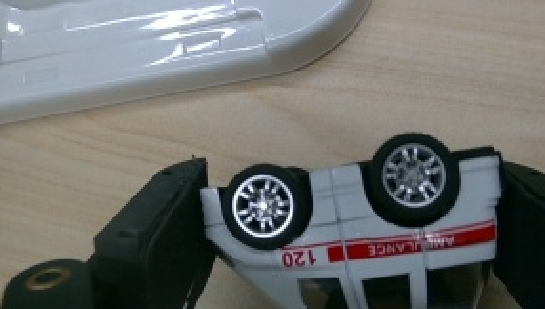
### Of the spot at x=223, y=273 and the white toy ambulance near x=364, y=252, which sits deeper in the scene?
the spot at x=223, y=273

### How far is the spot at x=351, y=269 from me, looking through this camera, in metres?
0.072 metres

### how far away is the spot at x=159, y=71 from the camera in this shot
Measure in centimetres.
13.2 centimetres

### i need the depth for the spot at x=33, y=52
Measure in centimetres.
14.3 centimetres

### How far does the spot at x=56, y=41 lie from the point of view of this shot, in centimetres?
14.3 centimetres

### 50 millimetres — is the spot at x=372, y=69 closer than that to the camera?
no

